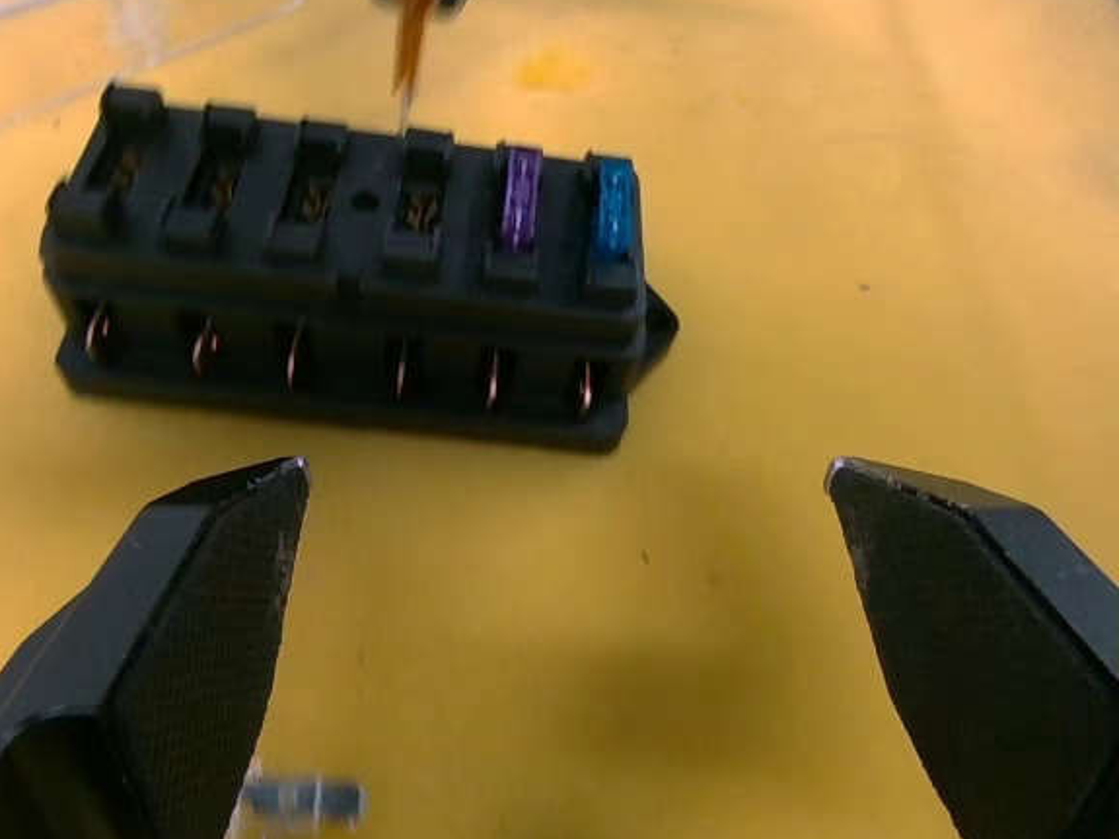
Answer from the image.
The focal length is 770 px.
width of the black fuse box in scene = 2.0 in.
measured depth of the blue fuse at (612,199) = 5.1 in.
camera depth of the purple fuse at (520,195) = 5.0 in.
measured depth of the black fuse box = 4.7 in.
